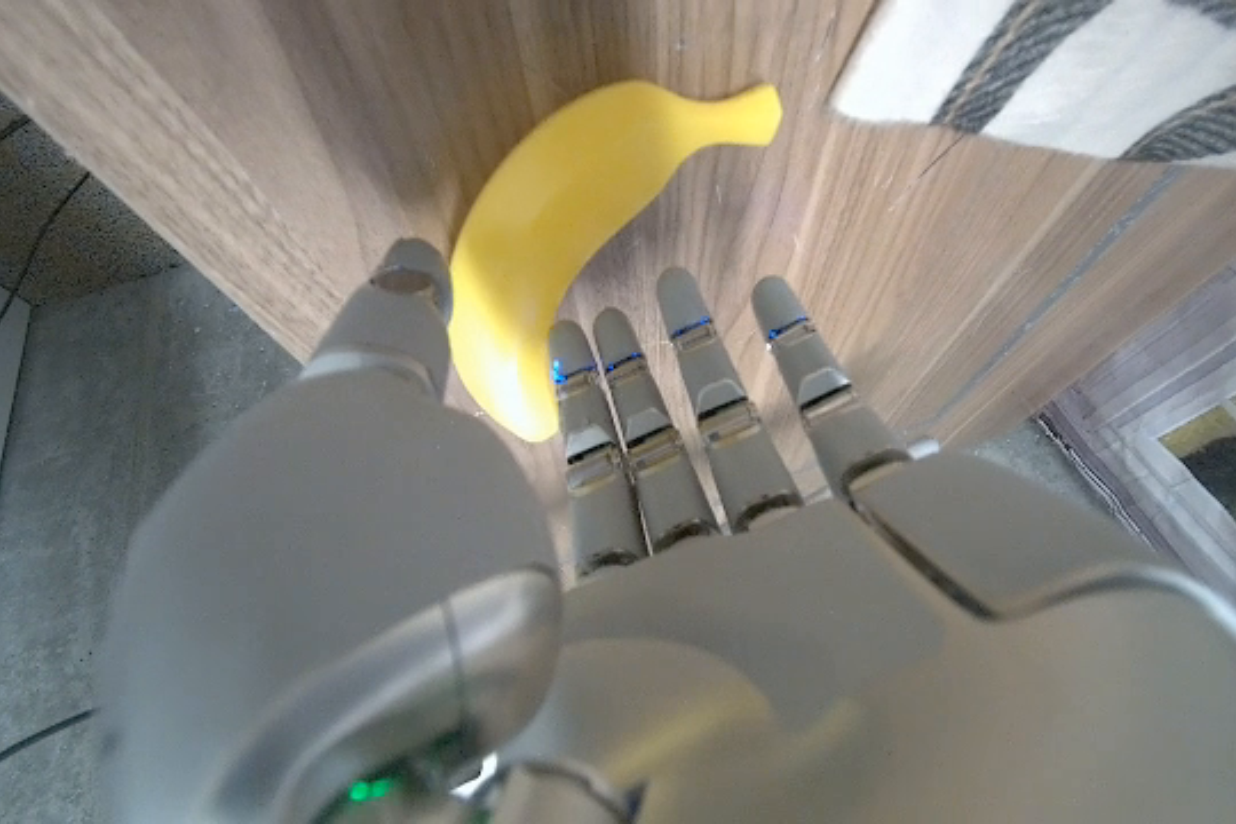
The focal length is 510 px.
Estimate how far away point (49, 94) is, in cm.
10.9
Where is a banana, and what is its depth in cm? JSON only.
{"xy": [591, 163], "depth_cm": 14.2}
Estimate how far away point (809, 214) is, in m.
0.223
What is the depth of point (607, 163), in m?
0.143
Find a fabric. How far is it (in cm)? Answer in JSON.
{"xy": [1182, 81], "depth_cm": 22.0}
